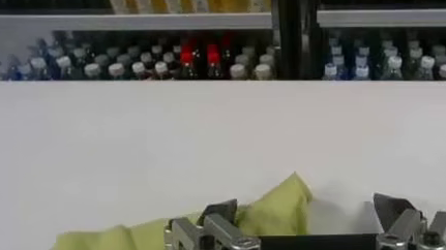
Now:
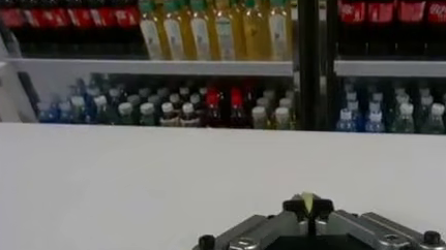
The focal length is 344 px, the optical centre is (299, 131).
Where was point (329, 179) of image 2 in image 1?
[310, 134]
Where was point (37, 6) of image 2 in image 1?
out of view
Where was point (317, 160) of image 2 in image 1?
[296, 113]
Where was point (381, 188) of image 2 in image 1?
[370, 142]
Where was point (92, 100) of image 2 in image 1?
[55, 62]
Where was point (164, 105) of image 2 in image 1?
[134, 65]
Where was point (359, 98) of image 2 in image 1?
[345, 52]
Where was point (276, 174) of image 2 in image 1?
[249, 130]
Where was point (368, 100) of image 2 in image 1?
[355, 54]
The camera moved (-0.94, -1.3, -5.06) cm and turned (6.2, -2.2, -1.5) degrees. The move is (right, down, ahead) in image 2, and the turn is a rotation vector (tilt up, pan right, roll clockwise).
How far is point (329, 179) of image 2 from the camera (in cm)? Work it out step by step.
In image 1: (310, 134)
Lens distortion: small
Without the rotation = (310, 134) rotated by (-6.2, 2.2, 1.5) degrees = (323, 172)
Shift in y = 172 − 179 = -7 px, too small to triangulate
Estimated depth ≈ 34.7 cm
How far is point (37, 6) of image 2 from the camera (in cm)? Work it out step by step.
In image 1: out of view, so can't triangulate
Estimated depth ≈ 96.3 cm
